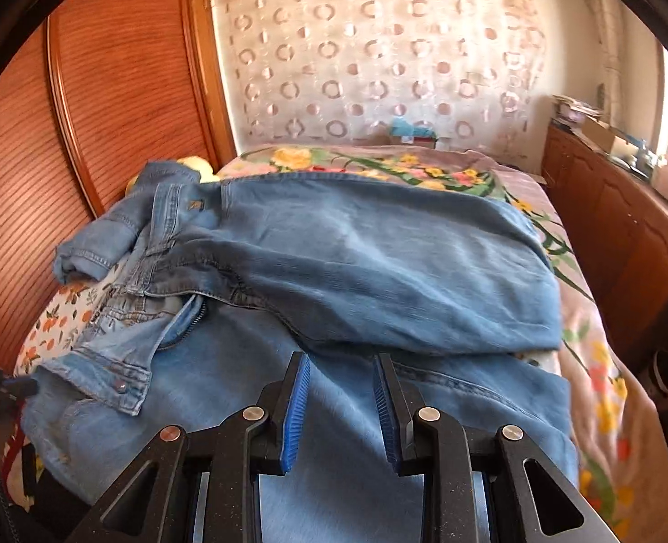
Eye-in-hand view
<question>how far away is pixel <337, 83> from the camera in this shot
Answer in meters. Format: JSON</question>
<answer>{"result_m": 1.666}</answer>
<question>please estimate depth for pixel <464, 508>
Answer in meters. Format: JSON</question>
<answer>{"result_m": 0.037}</answer>
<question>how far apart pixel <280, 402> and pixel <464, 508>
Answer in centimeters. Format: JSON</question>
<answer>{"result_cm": 6.1}</answer>
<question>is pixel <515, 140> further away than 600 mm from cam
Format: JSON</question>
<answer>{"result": true}</answer>
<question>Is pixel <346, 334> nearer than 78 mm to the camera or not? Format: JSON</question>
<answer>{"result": false}</answer>
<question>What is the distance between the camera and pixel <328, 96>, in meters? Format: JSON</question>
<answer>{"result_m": 1.743}</answer>
